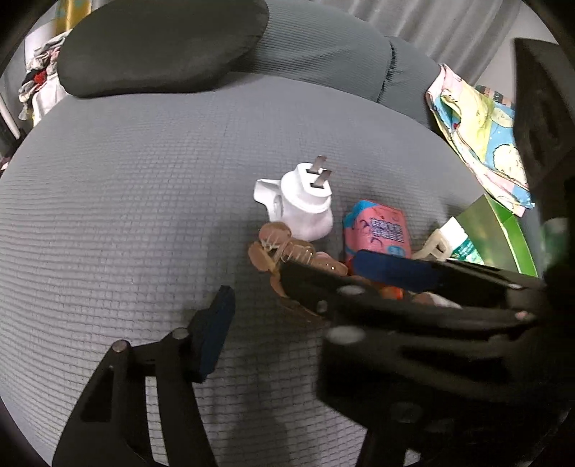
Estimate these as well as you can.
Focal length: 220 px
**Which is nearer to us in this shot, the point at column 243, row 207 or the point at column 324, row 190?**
Out of the point at column 243, row 207 and the point at column 324, row 190, closest to the camera is the point at column 324, row 190.

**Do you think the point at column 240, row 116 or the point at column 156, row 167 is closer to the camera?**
Comparing the point at column 240, row 116 with the point at column 156, row 167, the nearer to the camera is the point at column 156, row 167.

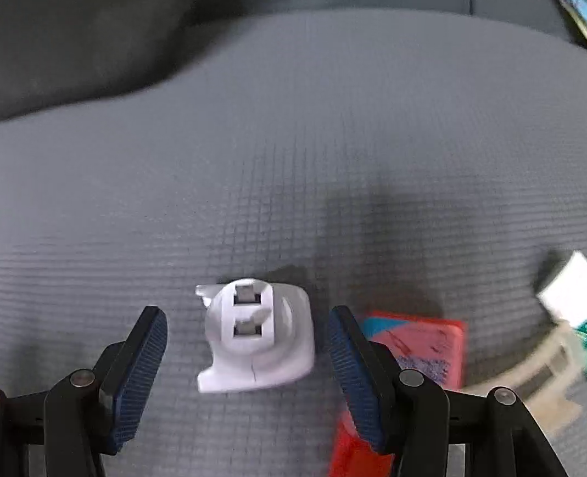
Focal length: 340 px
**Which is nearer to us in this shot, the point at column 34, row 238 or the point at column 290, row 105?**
Out of the point at column 34, row 238 and the point at column 290, row 105, closest to the camera is the point at column 34, row 238.

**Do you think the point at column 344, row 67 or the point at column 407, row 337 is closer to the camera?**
Comparing the point at column 344, row 67 with the point at column 407, row 337, the nearer to the camera is the point at column 407, row 337.

